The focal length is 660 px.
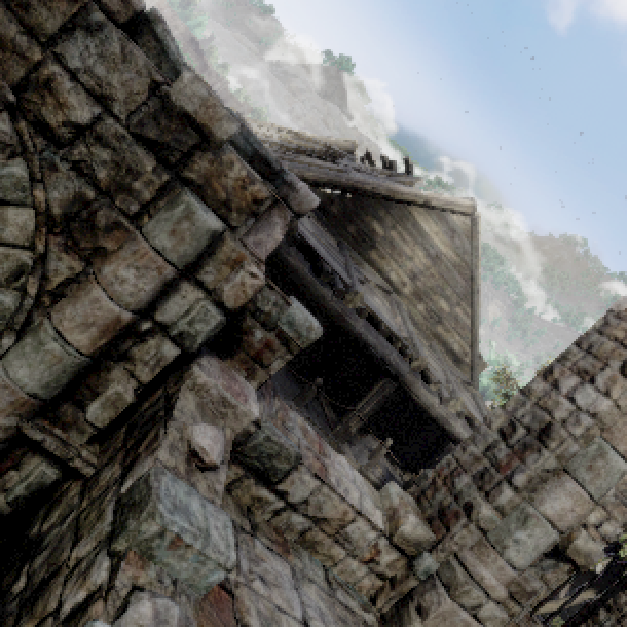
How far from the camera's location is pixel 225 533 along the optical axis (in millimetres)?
4838

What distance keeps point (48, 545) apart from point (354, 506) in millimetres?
3874

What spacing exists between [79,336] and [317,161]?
12.1 m

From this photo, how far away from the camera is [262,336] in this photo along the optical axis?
6.75 metres

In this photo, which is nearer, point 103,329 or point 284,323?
point 103,329

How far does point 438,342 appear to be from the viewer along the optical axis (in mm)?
17736

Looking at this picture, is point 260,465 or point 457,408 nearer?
point 260,465

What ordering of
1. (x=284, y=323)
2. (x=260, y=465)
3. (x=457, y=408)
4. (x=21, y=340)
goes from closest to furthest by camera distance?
(x=21, y=340) < (x=284, y=323) < (x=260, y=465) < (x=457, y=408)

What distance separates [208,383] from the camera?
19.1 feet

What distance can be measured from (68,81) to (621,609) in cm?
1071

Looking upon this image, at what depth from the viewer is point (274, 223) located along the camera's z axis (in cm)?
591

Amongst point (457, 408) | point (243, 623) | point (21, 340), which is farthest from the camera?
point (457, 408)

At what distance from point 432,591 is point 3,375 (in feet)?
18.8

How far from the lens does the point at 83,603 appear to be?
4.20 metres

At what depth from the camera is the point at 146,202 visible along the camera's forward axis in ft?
17.2

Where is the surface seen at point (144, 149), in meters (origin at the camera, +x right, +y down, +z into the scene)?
(-1.29, -1.27, 5.10)

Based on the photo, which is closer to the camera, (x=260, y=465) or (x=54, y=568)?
(x=54, y=568)

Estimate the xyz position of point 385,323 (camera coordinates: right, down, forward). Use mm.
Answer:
(1578, 211, 14241)

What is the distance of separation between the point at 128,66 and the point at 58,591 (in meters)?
3.74

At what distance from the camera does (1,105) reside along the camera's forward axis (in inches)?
187

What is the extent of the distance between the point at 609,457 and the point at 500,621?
2490 millimetres

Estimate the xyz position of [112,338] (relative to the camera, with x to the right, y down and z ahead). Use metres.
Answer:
(-1.62, 0.19, 5.37)

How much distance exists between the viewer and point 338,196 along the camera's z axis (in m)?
15.4
